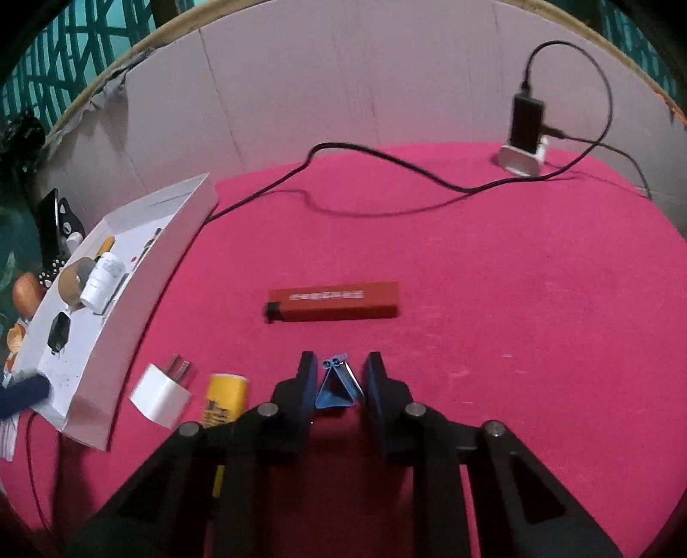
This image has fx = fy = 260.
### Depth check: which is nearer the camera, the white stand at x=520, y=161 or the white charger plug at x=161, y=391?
I'd say the white charger plug.

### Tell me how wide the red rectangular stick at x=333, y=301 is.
I'd put it at 20 millimetres.

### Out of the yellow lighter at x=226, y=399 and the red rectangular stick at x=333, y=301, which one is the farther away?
I'd go with the red rectangular stick.

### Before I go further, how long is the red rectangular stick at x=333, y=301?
It measures roughly 79 millimetres.

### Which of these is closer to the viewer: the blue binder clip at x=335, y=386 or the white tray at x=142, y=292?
I'd say the blue binder clip.

